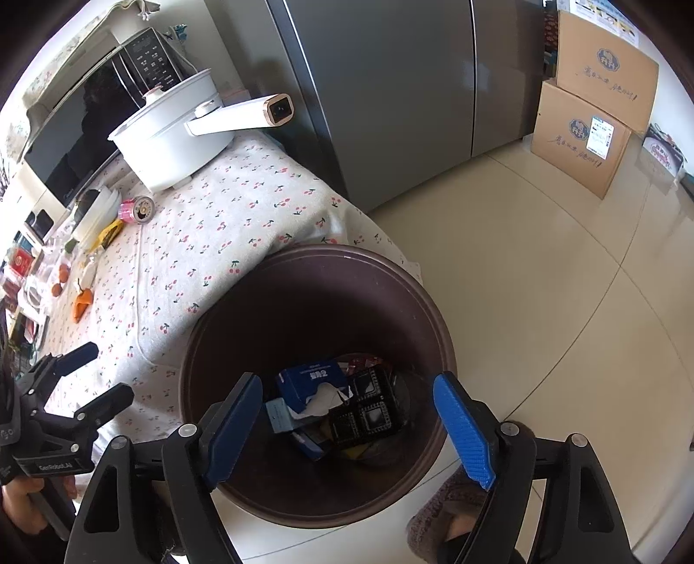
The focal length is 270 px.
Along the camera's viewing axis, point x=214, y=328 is 26 cm out.
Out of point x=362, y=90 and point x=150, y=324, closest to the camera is point x=150, y=324.
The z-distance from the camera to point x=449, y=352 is 19 cm.
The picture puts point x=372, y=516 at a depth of 36 cm.
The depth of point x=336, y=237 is 27 cm.
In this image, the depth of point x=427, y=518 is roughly 29 cm.
